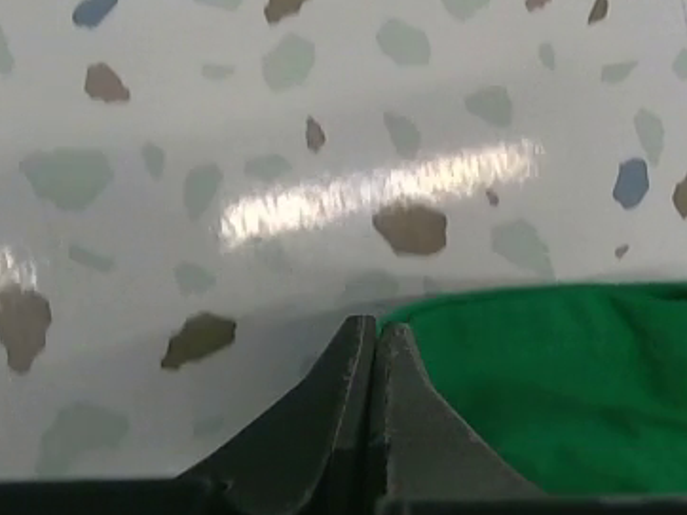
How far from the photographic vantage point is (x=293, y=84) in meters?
0.190

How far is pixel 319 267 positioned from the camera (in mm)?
193

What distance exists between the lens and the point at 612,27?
21.1 cm

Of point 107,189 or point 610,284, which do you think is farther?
point 610,284

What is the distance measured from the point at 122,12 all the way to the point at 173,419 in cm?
9.9

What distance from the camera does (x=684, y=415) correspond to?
215 mm

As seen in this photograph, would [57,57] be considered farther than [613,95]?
No

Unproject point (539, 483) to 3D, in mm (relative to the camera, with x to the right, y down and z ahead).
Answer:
(55, 62, 204)

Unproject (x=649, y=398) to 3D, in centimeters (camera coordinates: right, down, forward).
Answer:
(9.1, 4.2, 21.3)

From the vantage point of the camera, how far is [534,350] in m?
0.204

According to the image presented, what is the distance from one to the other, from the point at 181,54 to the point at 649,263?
14.6 cm

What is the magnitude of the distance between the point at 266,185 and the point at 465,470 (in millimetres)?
123

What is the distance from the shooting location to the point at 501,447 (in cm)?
20.1

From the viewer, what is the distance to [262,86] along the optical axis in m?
0.188

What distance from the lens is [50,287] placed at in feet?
0.589

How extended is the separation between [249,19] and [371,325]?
0.091m

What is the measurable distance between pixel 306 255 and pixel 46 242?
2.40 inches

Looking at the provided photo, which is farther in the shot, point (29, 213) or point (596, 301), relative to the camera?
point (596, 301)

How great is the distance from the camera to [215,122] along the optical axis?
186 mm

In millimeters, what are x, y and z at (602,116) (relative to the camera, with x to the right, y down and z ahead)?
(77, -42, 211)

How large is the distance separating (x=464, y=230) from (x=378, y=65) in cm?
5.0
